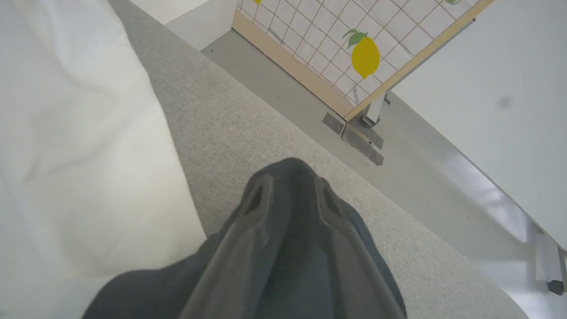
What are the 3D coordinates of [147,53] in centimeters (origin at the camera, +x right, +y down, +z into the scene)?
(-13.3, -10.4, 21.6)

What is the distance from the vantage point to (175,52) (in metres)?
0.231

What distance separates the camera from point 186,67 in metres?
0.227

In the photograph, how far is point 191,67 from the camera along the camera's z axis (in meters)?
0.230

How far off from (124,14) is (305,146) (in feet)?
0.764

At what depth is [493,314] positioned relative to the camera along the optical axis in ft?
0.868

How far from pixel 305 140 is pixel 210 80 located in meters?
0.118

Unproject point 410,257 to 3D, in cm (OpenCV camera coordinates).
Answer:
(13.7, 10.7, 24.5)

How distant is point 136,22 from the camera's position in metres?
0.227

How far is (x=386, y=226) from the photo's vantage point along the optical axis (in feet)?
0.825

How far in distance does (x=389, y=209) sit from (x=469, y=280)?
14.0 cm

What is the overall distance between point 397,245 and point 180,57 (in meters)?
0.304

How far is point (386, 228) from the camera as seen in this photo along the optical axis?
251 millimetres

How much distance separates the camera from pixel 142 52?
214 mm

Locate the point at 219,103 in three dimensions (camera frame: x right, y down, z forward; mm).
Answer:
(-64, -56, 223)

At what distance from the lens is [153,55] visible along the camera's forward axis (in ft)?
0.715
